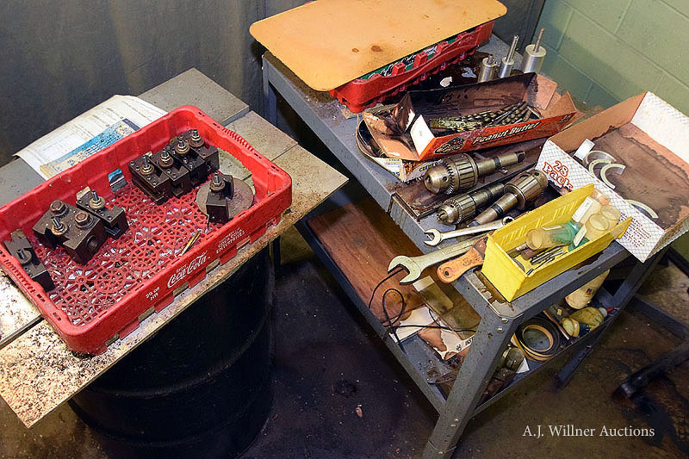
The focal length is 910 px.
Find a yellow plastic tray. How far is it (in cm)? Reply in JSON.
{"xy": [517, 235], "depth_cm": 163.2}
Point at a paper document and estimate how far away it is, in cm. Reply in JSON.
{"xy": [88, 134], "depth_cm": 184.8}
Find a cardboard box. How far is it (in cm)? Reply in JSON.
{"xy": [468, 100], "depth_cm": 190.4}
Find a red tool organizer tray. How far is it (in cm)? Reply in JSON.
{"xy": [413, 76], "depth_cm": 193.7}
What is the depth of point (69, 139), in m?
1.838
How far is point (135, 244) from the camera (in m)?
1.676
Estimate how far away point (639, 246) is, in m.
1.667
